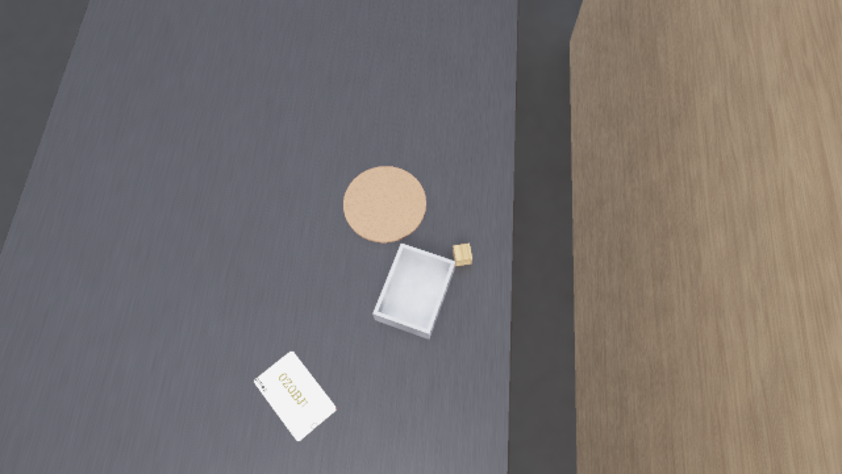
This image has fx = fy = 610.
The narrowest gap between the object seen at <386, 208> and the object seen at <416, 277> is 0.016 m.
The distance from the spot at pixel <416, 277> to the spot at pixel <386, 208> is 0.098 m.
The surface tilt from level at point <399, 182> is 0 deg.
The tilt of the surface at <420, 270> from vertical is 90 deg.
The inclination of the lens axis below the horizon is 68 deg.
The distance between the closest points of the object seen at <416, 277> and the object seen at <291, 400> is 0.095 m.
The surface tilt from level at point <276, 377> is 0 deg.
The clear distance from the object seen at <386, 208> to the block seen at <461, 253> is 0.054 m.
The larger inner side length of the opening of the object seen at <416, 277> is 0.082 m.
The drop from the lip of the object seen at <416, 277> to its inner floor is 0.025 m.
